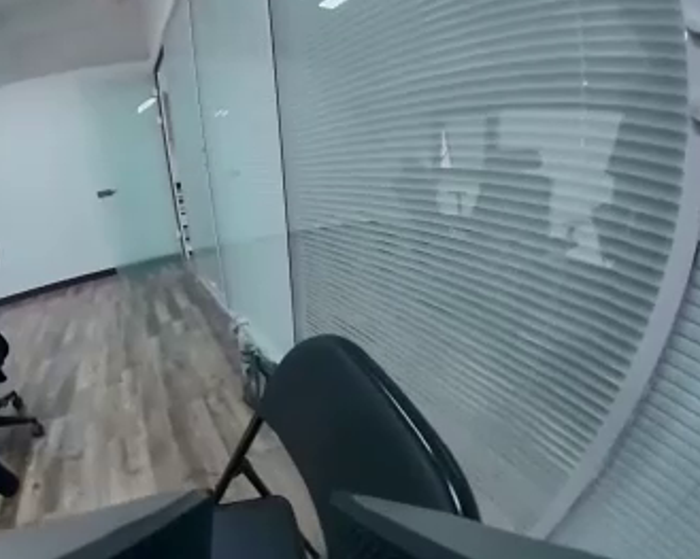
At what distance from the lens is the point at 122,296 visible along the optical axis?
2.946 metres

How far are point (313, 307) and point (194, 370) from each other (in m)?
0.952

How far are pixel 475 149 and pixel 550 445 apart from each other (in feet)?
1.864

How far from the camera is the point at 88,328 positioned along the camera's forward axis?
7.298ft

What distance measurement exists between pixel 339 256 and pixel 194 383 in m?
1.132

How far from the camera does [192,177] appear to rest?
2540 millimetres

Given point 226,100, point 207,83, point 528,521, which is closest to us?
point 528,521

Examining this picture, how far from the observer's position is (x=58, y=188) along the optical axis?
308.9cm

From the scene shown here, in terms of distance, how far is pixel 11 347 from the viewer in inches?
72.71

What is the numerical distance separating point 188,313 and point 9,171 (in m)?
3.385

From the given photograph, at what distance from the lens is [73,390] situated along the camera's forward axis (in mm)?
1394

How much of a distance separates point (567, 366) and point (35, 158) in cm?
516.6

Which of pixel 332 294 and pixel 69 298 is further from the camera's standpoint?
pixel 69 298

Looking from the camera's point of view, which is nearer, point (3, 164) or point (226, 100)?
point (226, 100)

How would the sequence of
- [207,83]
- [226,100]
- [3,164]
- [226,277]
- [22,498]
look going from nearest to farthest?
[22,498]
[226,100]
[207,83]
[226,277]
[3,164]

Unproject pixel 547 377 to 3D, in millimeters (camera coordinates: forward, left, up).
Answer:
(539, -364, -162)

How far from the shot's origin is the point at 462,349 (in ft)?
2.296

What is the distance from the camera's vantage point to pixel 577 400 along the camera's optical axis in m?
0.492

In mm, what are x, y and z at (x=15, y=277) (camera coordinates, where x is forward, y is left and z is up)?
(2925, 4421, 242)

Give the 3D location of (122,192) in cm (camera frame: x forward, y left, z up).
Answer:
(357.1, 291.5, 127.6)

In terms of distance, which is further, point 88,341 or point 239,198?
point 88,341

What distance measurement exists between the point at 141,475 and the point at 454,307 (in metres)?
1.258

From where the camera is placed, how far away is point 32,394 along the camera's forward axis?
4.286 ft
